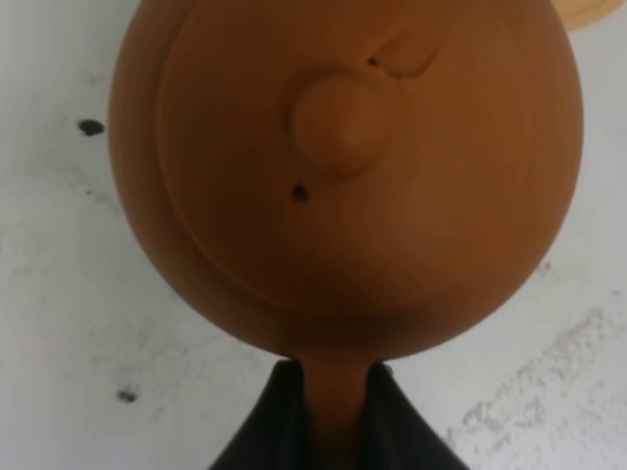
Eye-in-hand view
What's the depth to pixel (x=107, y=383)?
0.222 meters.
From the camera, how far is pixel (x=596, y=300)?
Approximately 0.216 meters.
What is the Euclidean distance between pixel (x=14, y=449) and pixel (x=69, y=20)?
About 0.161 meters apart.
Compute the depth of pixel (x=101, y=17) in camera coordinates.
Looks like 0.221 meters.
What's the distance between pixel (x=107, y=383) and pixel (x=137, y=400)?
Around 0.013 meters.
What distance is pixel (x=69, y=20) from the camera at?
Pixel (x=69, y=20) sits about 0.222 meters away.
